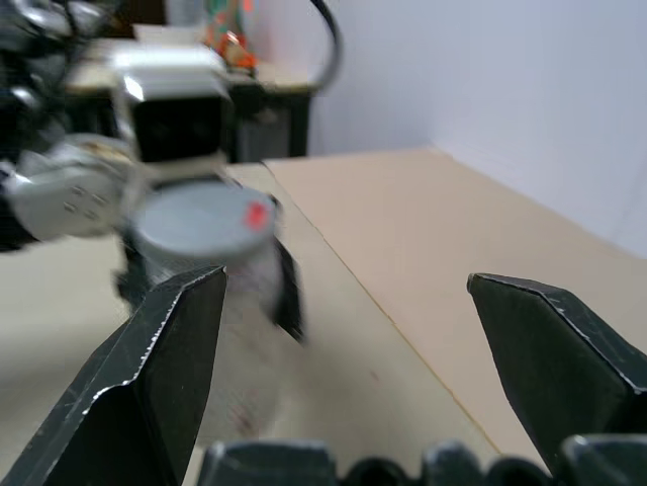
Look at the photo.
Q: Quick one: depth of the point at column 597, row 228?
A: The depth is 58.0 cm.
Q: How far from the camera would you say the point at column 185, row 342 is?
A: Around 7.3 cm.
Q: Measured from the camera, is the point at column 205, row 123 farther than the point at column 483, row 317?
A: yes
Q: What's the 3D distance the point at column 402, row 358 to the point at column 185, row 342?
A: 29.7 cm
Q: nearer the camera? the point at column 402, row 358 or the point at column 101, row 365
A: the point at column 101, row 365
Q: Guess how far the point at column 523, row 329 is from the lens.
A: I'd say 8.0 cm.
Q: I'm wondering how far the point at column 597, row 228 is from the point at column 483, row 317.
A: I'd say 61.2 cm.
